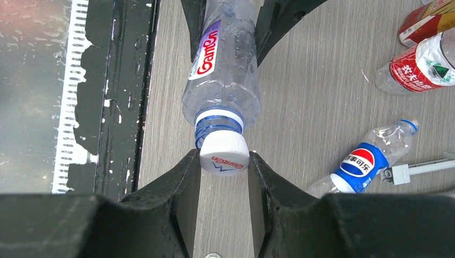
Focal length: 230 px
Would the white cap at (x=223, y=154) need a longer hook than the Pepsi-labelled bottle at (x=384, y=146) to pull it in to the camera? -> No
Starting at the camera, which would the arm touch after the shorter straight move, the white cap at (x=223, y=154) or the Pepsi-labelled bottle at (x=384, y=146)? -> The white cap
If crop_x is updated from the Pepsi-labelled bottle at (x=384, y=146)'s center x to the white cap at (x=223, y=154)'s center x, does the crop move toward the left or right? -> Left
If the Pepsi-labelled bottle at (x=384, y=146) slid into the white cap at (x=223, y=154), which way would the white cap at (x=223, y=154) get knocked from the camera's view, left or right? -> Left
